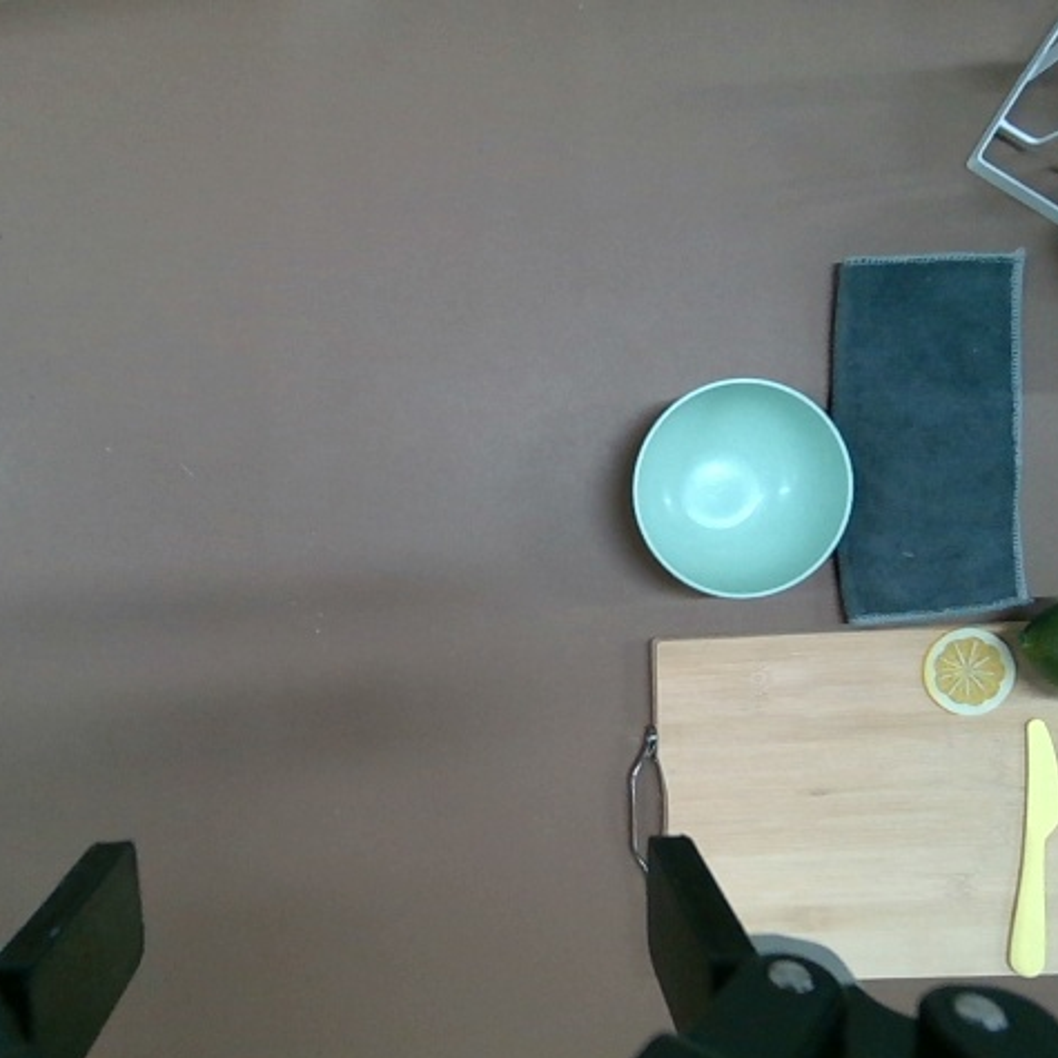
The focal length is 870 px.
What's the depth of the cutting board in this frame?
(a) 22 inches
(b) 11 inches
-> a
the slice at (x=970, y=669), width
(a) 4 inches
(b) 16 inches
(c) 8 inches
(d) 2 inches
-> d
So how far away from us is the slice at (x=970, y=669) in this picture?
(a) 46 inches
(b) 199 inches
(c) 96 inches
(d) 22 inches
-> d
